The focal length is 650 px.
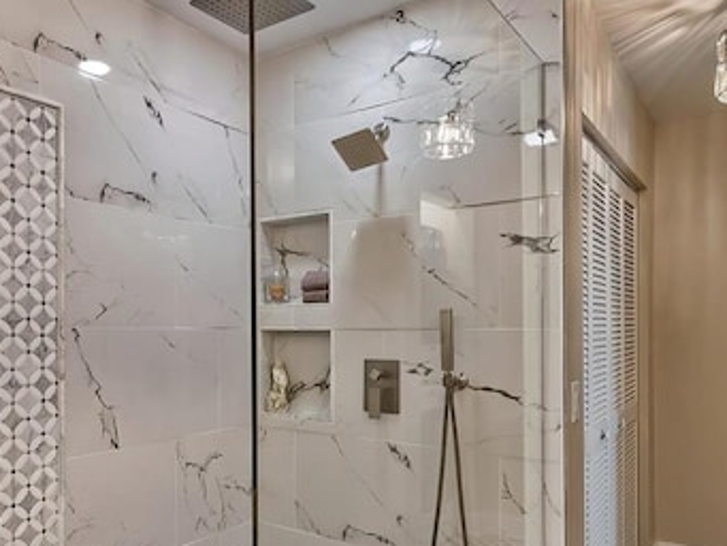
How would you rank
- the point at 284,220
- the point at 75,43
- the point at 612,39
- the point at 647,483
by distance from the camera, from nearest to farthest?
the point at 284,220 → the point at 75,43 → the point at 612,39 → the point at 647,483

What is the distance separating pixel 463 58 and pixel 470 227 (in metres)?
0.50

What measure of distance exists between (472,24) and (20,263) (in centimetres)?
149

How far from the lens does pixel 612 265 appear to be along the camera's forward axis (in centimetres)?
292

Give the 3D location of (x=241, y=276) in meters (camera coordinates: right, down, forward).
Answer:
(-0.48, 0.01, 2.49)

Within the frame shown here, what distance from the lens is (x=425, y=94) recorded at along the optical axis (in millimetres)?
1973

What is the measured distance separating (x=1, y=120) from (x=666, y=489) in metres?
3.67

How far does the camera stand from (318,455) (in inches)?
66.0

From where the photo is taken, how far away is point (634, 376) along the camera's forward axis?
3373 millimetres

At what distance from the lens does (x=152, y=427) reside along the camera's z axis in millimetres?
2067

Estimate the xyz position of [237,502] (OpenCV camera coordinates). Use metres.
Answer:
(-0.50, 0.91, 2.44)

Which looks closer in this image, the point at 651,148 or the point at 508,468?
the point at 508,468

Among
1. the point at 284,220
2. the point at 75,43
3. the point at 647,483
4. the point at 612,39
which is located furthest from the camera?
the point at 647,483

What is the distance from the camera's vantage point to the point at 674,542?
3.69m

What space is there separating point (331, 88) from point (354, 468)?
102 centimetres

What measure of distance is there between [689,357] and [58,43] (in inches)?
133

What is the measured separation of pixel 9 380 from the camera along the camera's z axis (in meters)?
1.61

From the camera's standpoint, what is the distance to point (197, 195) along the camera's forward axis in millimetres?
2356

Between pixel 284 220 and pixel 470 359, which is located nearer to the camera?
pixel 284 220

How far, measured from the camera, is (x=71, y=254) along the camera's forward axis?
6.00 ft

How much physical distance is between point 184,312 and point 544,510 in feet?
4.37

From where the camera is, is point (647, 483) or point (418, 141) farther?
point (647, 483)

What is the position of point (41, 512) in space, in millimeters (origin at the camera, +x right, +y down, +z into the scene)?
(-916, 684, 1667)
